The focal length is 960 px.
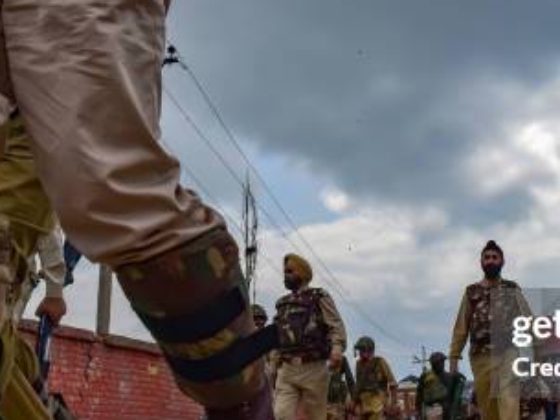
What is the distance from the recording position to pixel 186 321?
2033mm

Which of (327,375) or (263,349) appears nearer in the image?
(263,349)

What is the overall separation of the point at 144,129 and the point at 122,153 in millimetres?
64

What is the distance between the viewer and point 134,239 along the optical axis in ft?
6.15

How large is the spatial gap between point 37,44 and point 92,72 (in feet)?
0.39

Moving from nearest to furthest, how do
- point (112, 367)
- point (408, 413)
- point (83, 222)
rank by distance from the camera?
point (83, 222) < point (112, 367) < point (408, 413)

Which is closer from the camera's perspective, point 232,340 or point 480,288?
point 232,340

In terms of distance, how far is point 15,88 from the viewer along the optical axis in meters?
1.90

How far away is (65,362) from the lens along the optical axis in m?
12.4

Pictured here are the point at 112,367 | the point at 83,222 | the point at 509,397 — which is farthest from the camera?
the point at 112,367

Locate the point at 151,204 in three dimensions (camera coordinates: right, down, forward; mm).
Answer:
(-246, -10, 1893)

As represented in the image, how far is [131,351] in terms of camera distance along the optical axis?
14.0m

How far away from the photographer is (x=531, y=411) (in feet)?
51.0

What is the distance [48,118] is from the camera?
6.08 feet

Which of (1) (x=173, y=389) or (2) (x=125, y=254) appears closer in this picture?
(2) (x=125, y=254)

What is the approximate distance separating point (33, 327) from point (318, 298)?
155 inches

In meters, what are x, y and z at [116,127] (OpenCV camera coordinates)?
(-0.31, -0.16, 1.86)

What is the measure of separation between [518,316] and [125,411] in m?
7.21

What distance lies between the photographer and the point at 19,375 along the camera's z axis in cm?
438

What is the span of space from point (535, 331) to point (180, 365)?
21.7 feet

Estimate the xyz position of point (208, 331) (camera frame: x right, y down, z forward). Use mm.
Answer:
(-149, 255, 2046)

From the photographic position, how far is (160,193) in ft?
6.25

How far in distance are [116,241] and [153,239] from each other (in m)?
0.07
